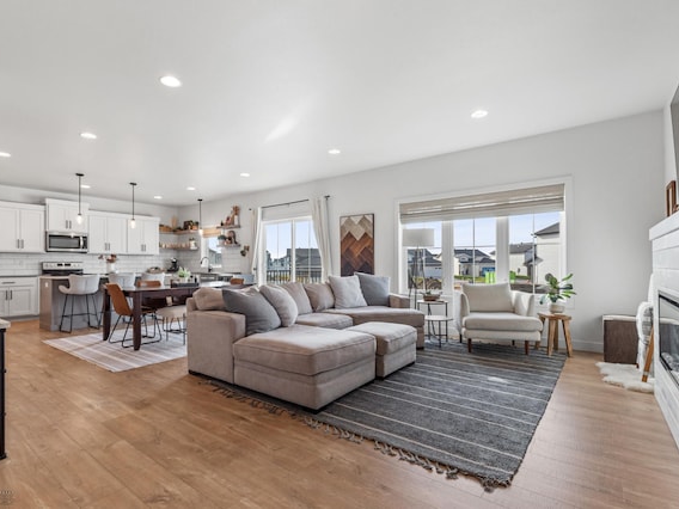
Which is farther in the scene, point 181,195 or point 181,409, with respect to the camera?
point 181,195

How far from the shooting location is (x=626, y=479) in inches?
72.7

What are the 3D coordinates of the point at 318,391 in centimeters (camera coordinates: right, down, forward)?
(-15, 95, 257)

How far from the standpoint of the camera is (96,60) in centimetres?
276

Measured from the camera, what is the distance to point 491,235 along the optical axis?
5.18 m

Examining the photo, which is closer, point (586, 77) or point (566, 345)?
point (586, 77)

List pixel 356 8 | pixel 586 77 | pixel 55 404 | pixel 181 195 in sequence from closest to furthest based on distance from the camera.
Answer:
pixel 356 8, pixel 55 404, pixel 586 77, pixel 181 195

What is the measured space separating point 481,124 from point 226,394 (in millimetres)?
3845

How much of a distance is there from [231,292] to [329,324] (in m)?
1.14

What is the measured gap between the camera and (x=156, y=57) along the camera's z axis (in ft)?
9.00

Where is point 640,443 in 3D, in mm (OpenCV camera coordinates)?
(1733, 1095, 2200)

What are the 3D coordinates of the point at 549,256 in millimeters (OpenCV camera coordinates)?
(2650, 23, 4780)

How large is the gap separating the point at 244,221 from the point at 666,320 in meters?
7.27

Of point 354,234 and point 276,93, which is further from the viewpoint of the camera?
point 354,234

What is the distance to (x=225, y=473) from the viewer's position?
182 centimetres

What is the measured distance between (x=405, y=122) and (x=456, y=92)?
2.61 feet

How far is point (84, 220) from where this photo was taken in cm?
755

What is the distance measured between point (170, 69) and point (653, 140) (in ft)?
15.8

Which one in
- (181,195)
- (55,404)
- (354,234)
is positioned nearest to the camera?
(55,404)

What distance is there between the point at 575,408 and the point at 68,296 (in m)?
6.94

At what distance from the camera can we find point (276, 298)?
3575 millimetres

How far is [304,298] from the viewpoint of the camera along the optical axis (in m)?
4.44

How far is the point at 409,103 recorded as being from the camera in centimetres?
365
